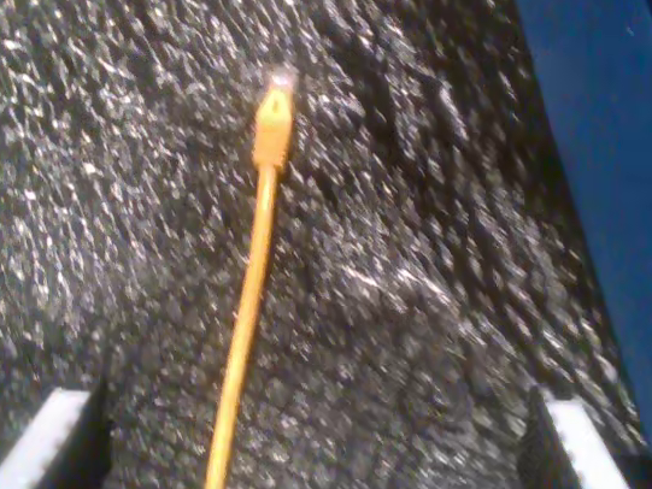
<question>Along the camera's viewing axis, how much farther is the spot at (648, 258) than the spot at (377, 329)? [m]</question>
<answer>0.040</answer>
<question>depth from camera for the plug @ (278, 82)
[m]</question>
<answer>0.263</answer>
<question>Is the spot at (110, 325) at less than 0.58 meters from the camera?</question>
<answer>yes</answer>
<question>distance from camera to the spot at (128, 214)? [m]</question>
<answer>0.257</answer>
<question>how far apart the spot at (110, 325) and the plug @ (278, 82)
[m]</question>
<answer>0.104</answer>
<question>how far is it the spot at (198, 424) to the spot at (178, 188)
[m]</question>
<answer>0.082</answer>
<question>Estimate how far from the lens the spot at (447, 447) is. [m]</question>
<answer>0.261</answer>
